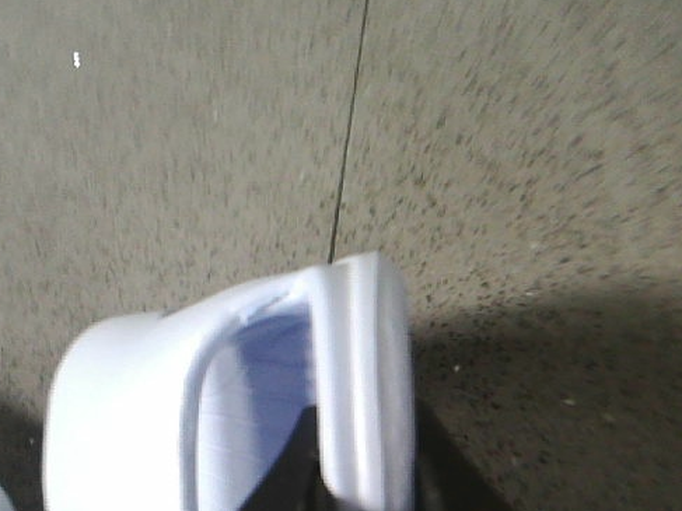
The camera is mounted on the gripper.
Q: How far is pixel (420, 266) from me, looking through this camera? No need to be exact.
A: around 29 cm
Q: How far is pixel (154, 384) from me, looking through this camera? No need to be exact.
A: around 14 cm
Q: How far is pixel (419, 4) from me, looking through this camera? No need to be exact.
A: around 35 cm
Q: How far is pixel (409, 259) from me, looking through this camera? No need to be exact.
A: around 30 cm
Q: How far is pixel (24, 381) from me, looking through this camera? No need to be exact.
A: around 42 cm
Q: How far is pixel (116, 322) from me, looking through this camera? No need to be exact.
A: around 27 cm
